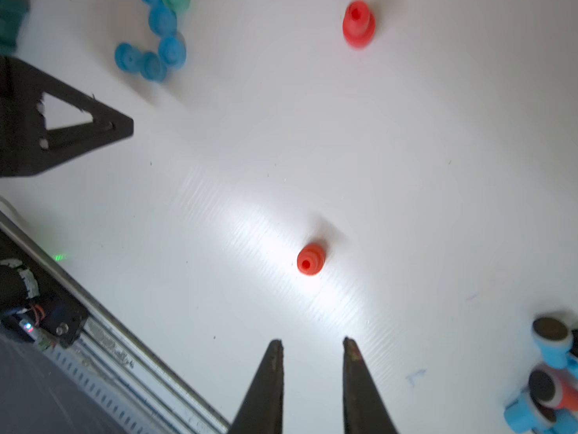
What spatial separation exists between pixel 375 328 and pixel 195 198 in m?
0.230

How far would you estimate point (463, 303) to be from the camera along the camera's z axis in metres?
0.239

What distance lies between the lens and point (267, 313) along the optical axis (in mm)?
303

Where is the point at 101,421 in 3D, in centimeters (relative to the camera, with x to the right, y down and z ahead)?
(-27.3, 28.0, 42.8)

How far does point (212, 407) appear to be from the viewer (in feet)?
1.182

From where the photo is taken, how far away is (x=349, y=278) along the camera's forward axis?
10.48 inches

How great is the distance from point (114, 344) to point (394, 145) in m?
0.429

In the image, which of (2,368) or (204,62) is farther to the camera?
(2,368)

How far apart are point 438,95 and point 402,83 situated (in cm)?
3.2

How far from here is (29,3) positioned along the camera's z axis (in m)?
0.303

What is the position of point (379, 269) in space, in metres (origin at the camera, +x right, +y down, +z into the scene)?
(0.091, 0.048, 0.255)

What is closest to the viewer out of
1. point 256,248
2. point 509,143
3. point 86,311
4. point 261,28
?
point 509,143

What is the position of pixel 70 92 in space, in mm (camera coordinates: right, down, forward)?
(-149, -80, 194)

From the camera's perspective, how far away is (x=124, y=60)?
0.922ft

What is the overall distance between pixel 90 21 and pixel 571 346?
0.532m

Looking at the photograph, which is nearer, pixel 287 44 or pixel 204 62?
pixel 287 44

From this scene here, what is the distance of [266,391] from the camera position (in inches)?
2.89

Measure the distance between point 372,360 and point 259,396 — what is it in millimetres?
248

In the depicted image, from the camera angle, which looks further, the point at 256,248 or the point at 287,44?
the point at 256,248

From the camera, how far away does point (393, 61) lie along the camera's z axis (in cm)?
21.4

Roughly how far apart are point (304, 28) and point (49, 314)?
467 millimetres

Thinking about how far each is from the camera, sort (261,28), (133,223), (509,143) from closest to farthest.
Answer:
(509,143) → (261,28) → (133,223)

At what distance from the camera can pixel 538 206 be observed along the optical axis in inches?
8.04
